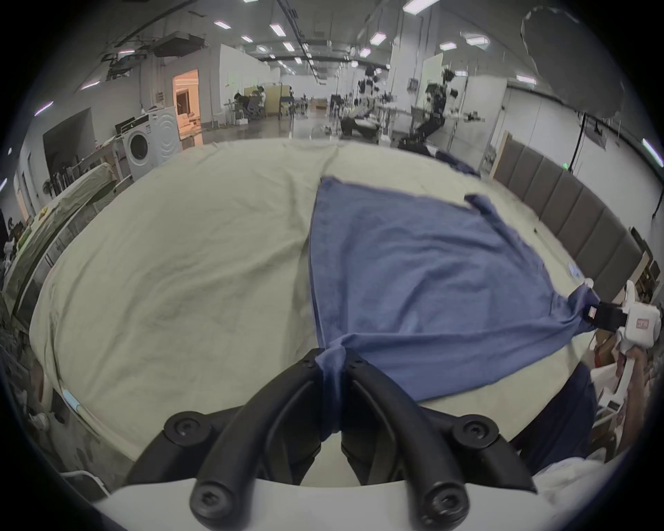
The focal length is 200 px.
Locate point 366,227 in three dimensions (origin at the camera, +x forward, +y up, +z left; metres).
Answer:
(0.319, 0.064, -0.056)

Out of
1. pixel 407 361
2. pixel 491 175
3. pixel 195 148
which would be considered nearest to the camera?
pixel 407 361

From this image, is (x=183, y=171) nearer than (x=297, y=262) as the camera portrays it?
No

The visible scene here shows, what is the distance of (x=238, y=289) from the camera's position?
0.213m

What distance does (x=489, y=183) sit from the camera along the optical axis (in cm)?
84.9

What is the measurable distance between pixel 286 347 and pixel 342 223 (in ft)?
0.704

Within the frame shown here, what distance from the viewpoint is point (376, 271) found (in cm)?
25.2

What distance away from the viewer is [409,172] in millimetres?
603

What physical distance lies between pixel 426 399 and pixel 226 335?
210mm

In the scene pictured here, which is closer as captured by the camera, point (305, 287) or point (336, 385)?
point (336, 385)

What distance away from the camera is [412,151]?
218.3 centimetres

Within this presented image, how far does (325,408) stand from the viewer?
3.34 inches

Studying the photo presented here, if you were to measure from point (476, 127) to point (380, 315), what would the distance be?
352.4cm

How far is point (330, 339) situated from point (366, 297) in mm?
68

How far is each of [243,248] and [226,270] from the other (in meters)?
0.043

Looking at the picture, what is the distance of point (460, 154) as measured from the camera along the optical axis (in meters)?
2.521

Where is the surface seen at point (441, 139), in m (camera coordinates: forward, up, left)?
(2.978, 2.515, -2.170)

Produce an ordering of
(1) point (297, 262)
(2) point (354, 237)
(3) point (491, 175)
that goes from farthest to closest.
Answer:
(3) point (491, 175)
(2) point (354, 237)
(1) point (297, 262)

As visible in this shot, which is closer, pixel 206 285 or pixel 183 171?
pixel 206 285

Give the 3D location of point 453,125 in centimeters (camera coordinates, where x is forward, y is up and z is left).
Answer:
(249.9, 255.4, -220.7)

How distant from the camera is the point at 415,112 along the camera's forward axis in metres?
2.600

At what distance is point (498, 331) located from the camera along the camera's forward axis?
0.639 ft

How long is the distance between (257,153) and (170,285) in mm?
590
